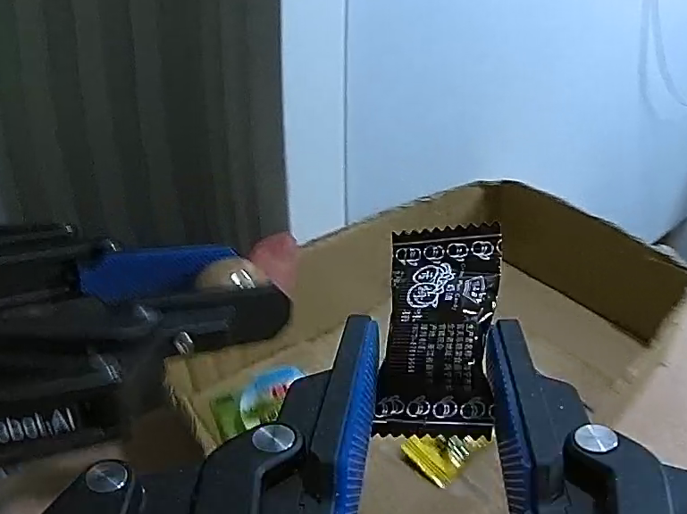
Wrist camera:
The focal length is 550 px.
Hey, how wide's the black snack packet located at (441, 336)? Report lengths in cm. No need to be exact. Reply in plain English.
Close to 2 cm.
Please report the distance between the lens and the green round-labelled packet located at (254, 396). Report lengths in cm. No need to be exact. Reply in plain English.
It's roughly 24 cm from the lens.
